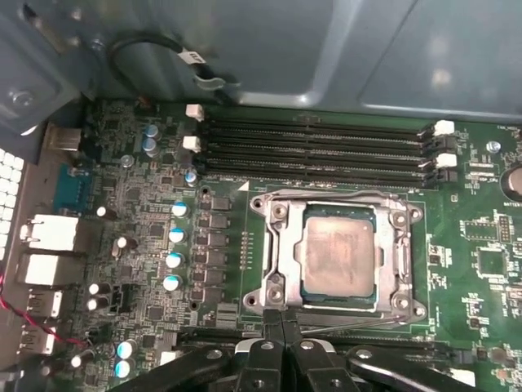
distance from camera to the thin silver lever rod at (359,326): 17.8 centimetres
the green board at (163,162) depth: 19.7 centimetres
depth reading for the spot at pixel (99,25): 14.5 centimetres
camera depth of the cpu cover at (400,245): 18.4 centimetres
